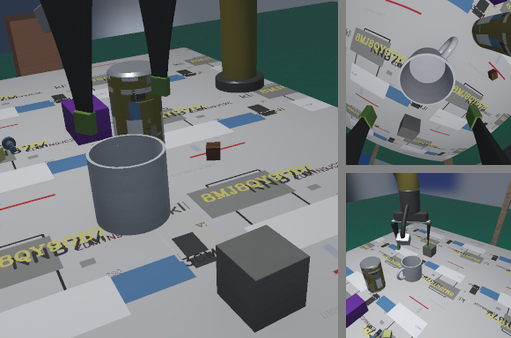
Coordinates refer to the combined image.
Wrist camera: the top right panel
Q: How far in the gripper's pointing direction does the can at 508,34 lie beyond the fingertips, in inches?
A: About 0.5 in
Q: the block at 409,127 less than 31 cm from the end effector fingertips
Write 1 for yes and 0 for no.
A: 1
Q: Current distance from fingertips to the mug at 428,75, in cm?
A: About 11.8 cm
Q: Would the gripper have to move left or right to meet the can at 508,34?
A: Right
